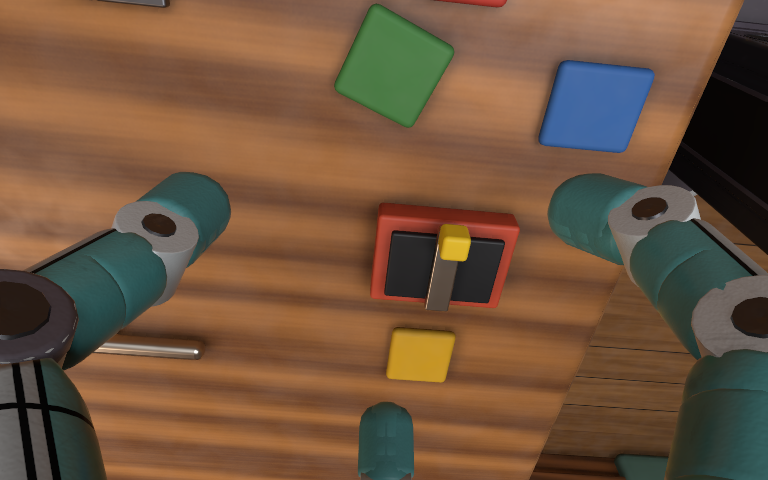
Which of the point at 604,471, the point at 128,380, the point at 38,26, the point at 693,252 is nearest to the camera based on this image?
the point at 693,252

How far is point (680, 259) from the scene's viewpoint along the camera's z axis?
7.2 centimetres

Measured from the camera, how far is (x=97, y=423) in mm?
492

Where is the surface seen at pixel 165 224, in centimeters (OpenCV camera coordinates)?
(-3.8, -0.3, 8.5)

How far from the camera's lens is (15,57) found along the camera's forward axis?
0.990 feet

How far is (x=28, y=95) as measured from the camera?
314 millimetres

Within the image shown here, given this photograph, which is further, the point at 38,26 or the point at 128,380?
the point at 128,380

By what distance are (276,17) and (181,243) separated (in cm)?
24.6

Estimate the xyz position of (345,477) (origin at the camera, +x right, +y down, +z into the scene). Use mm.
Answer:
(-43, 262, 542)

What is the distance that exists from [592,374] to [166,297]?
163.7cm

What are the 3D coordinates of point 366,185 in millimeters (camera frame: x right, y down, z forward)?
(-12, -39, 349)

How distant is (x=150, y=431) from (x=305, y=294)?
0.25 metres

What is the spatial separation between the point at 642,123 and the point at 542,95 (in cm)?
7.2

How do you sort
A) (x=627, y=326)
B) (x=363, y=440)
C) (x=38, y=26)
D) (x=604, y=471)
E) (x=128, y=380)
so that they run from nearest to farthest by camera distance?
(x=363, y=440)
(x=38, y=26)
(x=128, y=380)
(x=627, y=326)
(x=604, y=471)

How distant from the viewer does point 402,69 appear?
0.970 feet

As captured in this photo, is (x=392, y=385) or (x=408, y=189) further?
(x=392, y=385)

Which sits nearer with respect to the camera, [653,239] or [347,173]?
[653,239]

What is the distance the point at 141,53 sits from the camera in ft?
0.99

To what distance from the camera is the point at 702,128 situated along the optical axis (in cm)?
72.4

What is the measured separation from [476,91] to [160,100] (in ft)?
0.67

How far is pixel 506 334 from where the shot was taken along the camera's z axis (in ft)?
1.40

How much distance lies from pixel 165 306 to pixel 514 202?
294 millimetres

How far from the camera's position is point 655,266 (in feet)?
0.25
